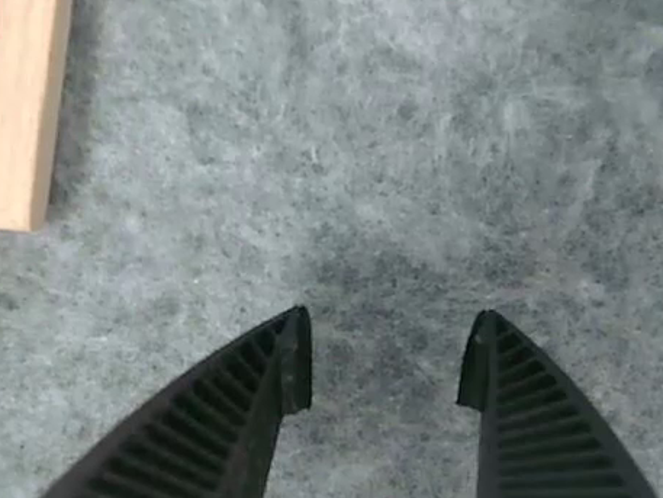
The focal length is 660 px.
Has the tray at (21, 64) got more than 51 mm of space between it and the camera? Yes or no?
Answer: Yes
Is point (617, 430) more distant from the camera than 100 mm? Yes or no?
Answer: Yes
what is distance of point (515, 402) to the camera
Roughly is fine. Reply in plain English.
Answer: It's 106 mm away.
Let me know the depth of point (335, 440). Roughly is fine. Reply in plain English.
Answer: Around 143 mm.
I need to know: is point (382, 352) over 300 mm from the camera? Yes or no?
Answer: No
